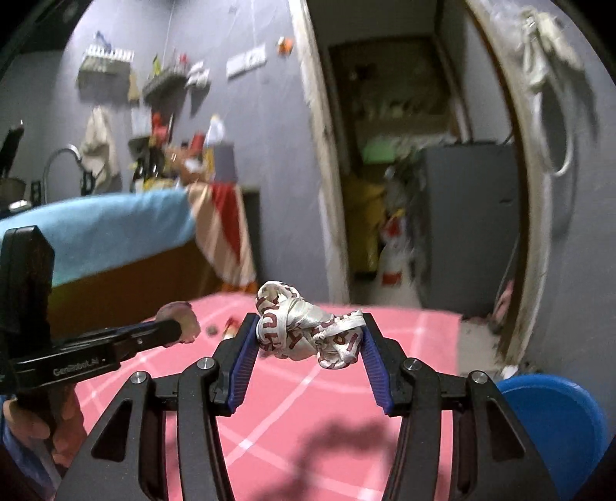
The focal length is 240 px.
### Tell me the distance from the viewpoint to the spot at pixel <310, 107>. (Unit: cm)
63.8

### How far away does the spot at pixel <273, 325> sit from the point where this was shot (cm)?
10.4

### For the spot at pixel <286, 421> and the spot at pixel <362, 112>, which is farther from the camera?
spot at pixel <362, 112>

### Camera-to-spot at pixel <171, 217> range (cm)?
43.5

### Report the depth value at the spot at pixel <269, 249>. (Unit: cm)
82.0

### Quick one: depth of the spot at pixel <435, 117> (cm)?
145.2

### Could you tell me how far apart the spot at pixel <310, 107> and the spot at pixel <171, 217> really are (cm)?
53.0

